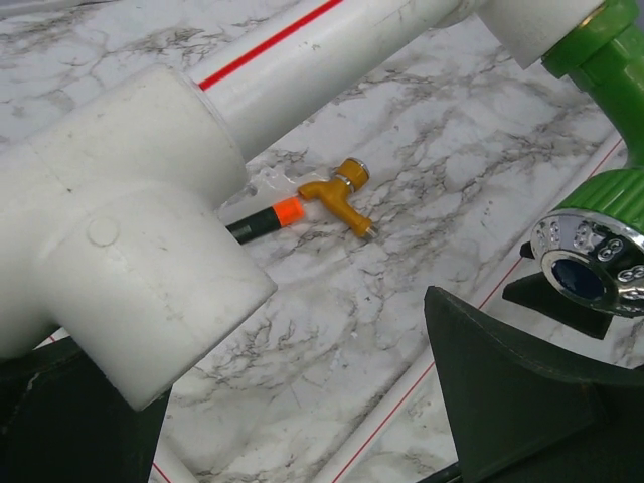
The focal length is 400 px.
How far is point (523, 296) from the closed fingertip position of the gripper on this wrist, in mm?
260

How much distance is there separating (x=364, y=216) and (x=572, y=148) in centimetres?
35.1

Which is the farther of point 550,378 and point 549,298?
point 549,298

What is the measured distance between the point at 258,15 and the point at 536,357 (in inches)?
24.07

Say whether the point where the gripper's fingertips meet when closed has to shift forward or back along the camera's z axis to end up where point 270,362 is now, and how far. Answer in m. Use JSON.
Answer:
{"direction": "forward", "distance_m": 0.295}

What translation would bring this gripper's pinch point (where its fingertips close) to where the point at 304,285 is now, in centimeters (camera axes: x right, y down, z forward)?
(-1.8, 2.8, 32.4)

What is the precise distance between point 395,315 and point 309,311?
106 mm

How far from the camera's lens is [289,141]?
0.517m

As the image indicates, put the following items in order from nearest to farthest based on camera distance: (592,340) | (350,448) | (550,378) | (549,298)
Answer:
1. (550,378)
2. (549,298)
3. (350,448)
4. (592,340)

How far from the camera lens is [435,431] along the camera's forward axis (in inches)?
17.90

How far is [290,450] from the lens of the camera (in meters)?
0.425

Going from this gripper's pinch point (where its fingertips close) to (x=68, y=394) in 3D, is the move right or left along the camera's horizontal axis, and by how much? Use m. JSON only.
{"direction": "left", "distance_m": 0.046}

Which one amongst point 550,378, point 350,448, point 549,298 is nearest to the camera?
point 550,378

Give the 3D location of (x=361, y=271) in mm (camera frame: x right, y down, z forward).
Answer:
(45, 31, 489)

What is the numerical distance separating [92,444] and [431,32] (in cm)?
67.1

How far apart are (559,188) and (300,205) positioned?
0.383 meters

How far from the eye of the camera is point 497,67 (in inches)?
23.88

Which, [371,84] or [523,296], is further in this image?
[371,84]

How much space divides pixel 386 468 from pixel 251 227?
0.312 meters

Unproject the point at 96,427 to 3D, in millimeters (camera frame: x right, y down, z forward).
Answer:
(-52, 41, 89)

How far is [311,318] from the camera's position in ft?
1.522

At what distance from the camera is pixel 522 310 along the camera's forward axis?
1.675 feet

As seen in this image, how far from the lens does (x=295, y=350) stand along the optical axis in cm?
45.2

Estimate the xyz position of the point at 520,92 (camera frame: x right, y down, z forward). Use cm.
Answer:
(30.1, -23.8, 60.1)

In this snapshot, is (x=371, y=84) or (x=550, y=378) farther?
(x=371, y=84)

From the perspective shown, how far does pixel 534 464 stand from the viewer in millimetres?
73

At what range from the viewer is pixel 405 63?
0.579 meters
